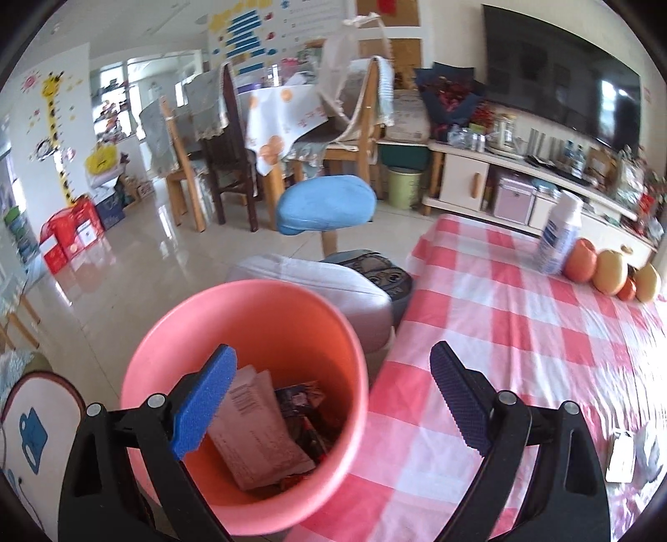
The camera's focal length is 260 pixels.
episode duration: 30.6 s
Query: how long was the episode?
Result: 30.6 s
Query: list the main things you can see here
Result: pink bin, checked tablecloth, white bottle, blue stool, TV, chairs, gripper
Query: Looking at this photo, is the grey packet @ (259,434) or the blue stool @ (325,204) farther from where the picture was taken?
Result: The blue stool
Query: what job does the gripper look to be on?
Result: possibly putting items into or taking them out of a bin
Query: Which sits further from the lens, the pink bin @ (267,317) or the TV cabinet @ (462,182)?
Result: The TV cabinet
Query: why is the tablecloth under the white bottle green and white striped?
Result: It isn't green striped, it's a red/pink and white check.
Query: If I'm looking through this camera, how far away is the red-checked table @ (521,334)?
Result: 9.3 in
